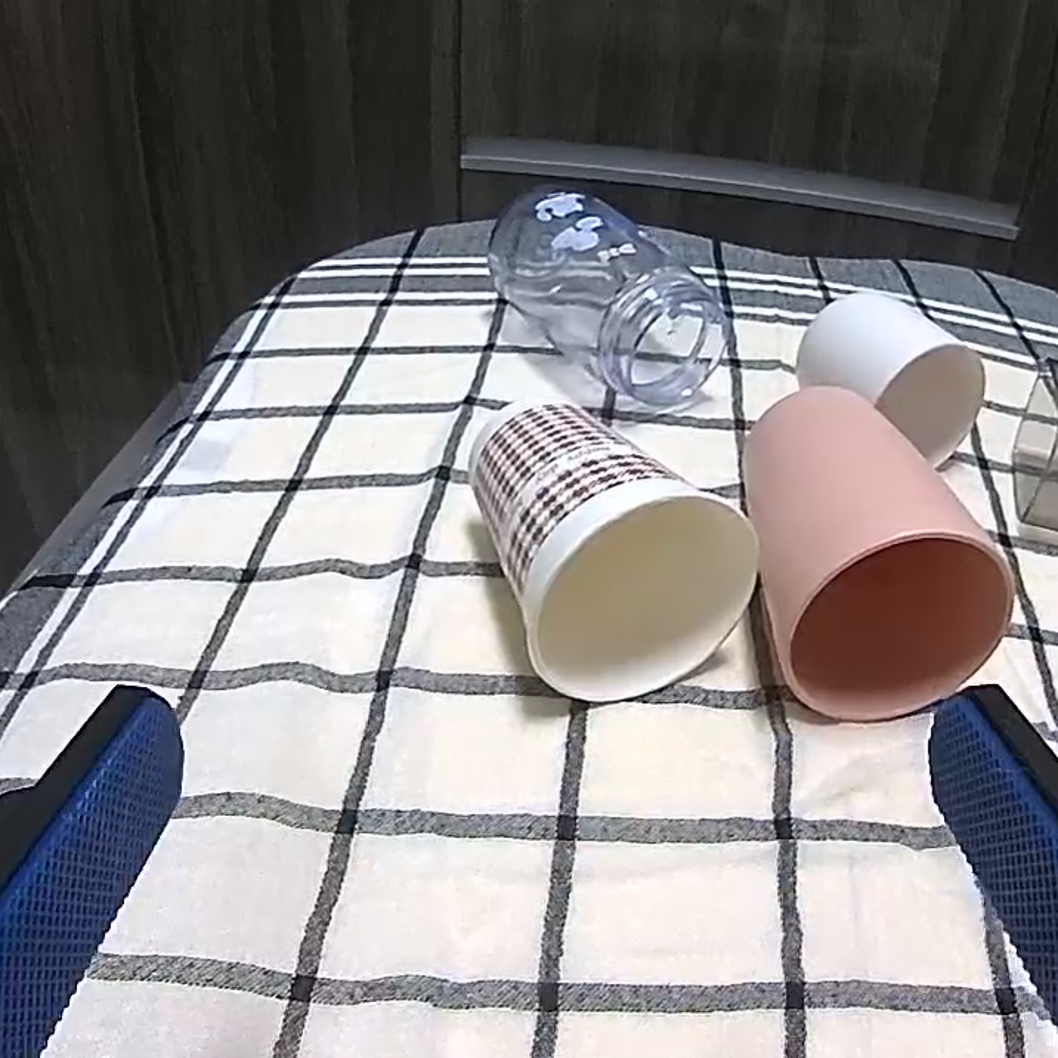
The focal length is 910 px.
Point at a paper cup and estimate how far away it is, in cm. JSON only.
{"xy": [627, 569], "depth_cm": 25.1}
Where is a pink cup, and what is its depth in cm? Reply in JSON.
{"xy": [890, 596], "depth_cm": 27.6}
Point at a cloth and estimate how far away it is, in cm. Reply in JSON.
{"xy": [488, 1009], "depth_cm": 18.5}
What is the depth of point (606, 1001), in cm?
18.8
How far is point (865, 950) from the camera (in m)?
0.198
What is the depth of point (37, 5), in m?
0.693
